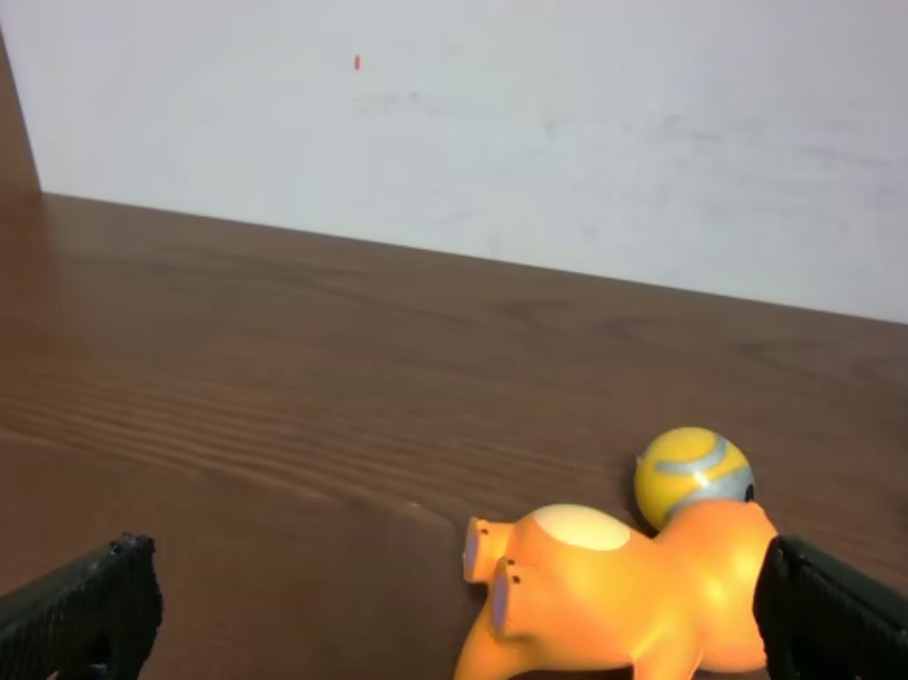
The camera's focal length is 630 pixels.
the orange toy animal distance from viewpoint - 22 centimetres
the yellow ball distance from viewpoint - 30 centimetres
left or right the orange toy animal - right
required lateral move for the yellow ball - right
